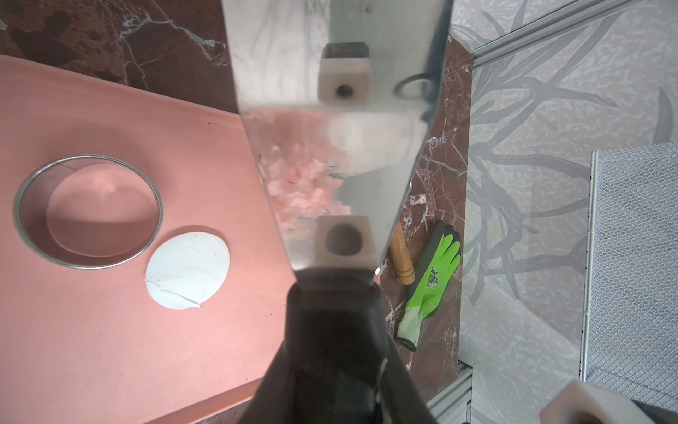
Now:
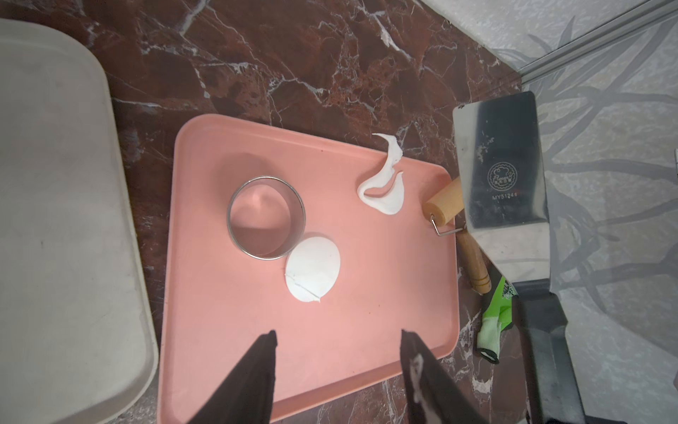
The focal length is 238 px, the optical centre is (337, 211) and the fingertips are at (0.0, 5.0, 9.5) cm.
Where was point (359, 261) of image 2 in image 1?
[259, 258]
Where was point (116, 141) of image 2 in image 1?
out of view
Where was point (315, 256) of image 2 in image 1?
[192, 256]
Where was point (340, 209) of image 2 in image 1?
[234, 197]
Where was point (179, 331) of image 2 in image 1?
out of view
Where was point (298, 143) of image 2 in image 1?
[170, 111]
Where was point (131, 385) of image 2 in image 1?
out of view
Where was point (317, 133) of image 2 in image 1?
[203, 99]
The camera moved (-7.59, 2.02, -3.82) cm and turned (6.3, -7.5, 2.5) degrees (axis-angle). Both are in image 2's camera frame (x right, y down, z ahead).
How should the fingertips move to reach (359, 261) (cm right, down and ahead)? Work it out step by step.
In image 1: (259, 258)
Lens distortion: small
Without the rotation = (259, 258) rotated by (-6.3, 7.5, -2.5) degrees = (293, 287)
Parallax in x = 293 − 359 = -66 px
Pixels from centre = 293 − 337 = -44 px
Depth = (focal length × move right − pixels from centre × move ahead) / parallax = (238 × (-7.59) − (-44) × (-3.82)) / (-66) = (-1806.42 − 168.08) / (-66) = -1974.5 / (-66) = 29.9 cm
Right of the camera ≈ 2.9 cm
Down from the camera ≈ 5.9 cm
Offset = (right, down, depth) − fingertips = (2.9, 5.9, 29.9) − (0.0, 5.0, 9.5) = (2.9, 0.9, 20.4) cm
Is that point where the fingertips would close? no
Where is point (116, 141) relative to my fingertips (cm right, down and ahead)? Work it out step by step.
In image 1: out of view, so can't triangulate
Estimated depth ≈ 18.6 cm
Right of the camera ≈ -17.3 cm
Down from the camera ≈ -5.1 cm
Offset = (right, down, depth) − fingertips = (-17.3, -5.1, 18.6) − (0.0, 5.0, 9.5) = (-17.3, -10.1, 9.1) cm
Is that point where the fingertips would close? no
